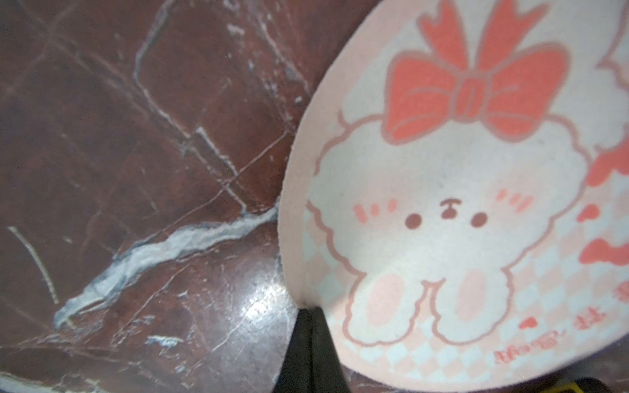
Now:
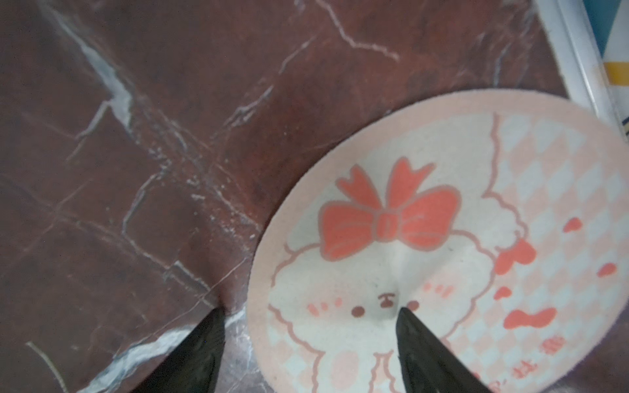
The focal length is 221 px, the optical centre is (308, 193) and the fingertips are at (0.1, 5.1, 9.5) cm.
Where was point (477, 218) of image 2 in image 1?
[583, 100]
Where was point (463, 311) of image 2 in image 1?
[537, 233]
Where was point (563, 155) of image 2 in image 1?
out of view
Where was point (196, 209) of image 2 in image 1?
[232, 49]
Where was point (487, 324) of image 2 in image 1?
[561, 254]
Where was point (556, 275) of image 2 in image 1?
out of view
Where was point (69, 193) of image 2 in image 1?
[68, 5]
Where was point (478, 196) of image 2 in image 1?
[592, 65]
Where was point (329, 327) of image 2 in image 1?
[376, 241]
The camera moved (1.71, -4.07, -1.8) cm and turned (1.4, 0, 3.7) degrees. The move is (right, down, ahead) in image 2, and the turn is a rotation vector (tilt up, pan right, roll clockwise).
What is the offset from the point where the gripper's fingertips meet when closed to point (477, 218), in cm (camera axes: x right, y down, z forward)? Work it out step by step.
Match in image 1: (583, 100)
Lens distortion: small
With the camera's turn undone = (583, 100) rotated by (-1.4, 0, -3.7) degrees = (574, 89)
Parallax in y = 89 - 218 = -129 px
Pixels from centre = 89 - 193 = -104 px
Depth = (focal length * move down - pixels from centre * move ahead) / parallax = (221 * (-4.07) - (-104) * (-1.8)) / (-129) = (-899.47 - 187.2) / (-129) = -1086.67 / (-129) = 8.4 cm
Right of the camera = (x - centre x) * depth / focal length = (477 - 308) * 8.4 / 221 = 6.4 cm
Down from the camera = (y - centre y) * depth / focal length = (218 - 193) * 8.4 / 221 = 1.0 cm
From the fingertips = (right, down, depth) - fingertips = (6.4, 1.0, 8.4) - (0.1, 5.1, 9.5) = (6.3, -4.1, -1.1) cm
Between the fingers? no
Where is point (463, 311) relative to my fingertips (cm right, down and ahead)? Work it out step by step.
Match in image 1: (537, 233)
Lens distortion: small
With the camera's turn undone = (537, 233) rotated by (-1.4, 0, -3.7) degrees = (540, 224)
Parallax in y = 224 - 311 = -87 px
Pixels from centre = 224 - 193 = 31 px
Depth = (focal length * move down - pixels from centre * move ahead) / parallax = (221 * (-4.07) - 31 * (-1.8)) / (-87) = (-899.47 - (-55.8)) / (-87) = -843.67 / (-87) = 9.7 cm
Right of the camera ~ 6.8 cm
Down from the camera ~ 4.8 cm
From the fingertips = (right, down, depth) - fingertips = (6.8, 4.8, 9.7) - (0.1, 5.1, 9.5) = (6.7, -0.3, 0.2) cm
Between the fingers? no
